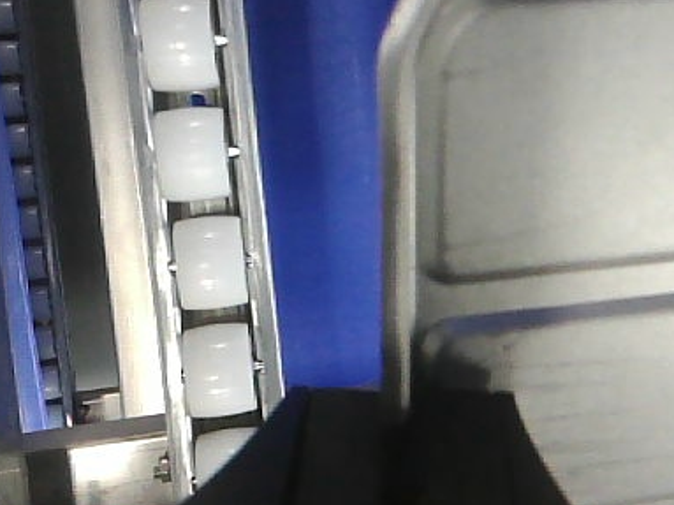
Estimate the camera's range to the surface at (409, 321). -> That's 11.1 cm.
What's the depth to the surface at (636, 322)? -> Estimated at 12.2 cm.
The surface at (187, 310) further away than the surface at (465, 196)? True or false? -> True.
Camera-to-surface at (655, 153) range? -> Around 11.4 cm.
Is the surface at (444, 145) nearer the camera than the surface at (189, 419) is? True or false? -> True.
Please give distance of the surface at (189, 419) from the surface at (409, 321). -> Around 17.0 cm, point to point.
